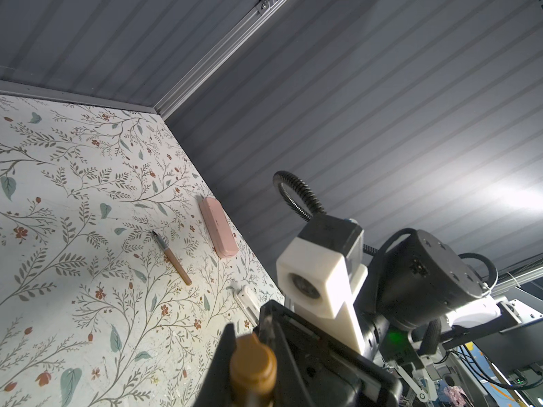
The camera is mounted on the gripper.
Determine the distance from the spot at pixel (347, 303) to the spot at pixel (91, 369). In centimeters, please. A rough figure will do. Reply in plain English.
The 3D distance between the spot at pixel (347, 303) and the spot at pixel (91, 369) comes to 30 cm.

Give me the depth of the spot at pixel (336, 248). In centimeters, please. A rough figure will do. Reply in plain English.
The distance from the camera to the spot at pixel (336, 248) is 11 cm.

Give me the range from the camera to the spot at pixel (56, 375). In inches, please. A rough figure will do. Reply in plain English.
The spot at pixel (56, 375) appears at a camera distance of 8 in.

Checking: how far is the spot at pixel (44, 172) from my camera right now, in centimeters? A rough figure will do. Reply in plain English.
Measured from the camera, the spot at pixel (44, 172) is 30 cm away.

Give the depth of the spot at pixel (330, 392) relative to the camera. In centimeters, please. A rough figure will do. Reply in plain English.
From where the picture was taken, the spot at pixel (330, 392) is about 13 cm away.

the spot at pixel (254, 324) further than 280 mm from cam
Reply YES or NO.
YES

